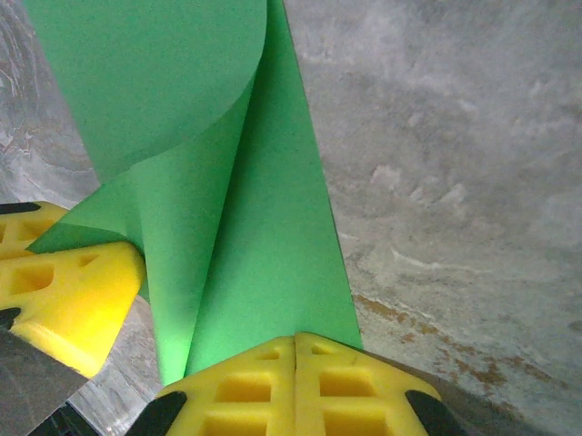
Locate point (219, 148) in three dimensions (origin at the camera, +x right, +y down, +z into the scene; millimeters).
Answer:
(-16, -15, 77)

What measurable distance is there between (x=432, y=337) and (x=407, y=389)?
0.035 feet

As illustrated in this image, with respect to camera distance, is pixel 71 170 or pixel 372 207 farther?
pixel 71 170

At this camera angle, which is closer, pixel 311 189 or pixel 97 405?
pixel 311 189

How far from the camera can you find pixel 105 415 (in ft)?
0.976

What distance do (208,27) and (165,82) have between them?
2.3cm

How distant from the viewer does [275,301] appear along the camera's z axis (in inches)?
3.64

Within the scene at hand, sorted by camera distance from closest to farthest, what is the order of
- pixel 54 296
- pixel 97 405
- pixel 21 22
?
1. pixel 54 296
2. pixel 21 22
3. pixel 97 405

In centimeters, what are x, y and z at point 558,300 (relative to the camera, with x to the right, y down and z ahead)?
(3.9, 1.2, 5.2)

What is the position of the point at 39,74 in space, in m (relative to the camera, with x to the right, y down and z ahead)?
(-0.102, -0.058, 0.142)

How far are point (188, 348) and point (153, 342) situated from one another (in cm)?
4.6

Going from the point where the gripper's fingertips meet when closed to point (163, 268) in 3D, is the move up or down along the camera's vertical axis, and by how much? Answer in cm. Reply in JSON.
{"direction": "up", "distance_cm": 2.1}

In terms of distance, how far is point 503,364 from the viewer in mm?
61

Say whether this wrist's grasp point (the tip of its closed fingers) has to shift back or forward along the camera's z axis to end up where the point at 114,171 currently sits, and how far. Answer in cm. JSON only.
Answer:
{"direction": "forward", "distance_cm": 3.6}

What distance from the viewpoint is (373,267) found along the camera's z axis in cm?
7.1

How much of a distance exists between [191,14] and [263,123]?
0.030m

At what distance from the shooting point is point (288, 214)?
0.258ft

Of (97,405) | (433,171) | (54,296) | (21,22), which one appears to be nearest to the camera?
(433,171)

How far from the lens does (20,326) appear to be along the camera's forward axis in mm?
89

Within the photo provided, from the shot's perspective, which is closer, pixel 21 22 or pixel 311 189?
pixel 311 189

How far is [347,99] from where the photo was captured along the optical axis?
0.204 feet

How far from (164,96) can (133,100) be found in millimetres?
16

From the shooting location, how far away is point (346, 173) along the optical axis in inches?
2.66

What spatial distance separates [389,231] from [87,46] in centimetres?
11.0

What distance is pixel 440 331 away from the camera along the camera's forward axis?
66mm

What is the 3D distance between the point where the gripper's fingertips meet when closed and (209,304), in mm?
34

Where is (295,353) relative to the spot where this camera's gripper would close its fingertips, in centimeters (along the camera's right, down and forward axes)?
(0.0, -0.5, -1.4)
